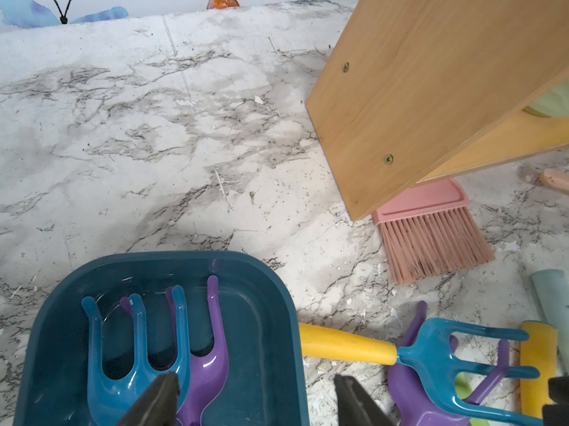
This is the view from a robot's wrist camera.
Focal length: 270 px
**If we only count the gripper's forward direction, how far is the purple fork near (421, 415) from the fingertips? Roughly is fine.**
7 centimeters

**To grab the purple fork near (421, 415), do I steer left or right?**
right

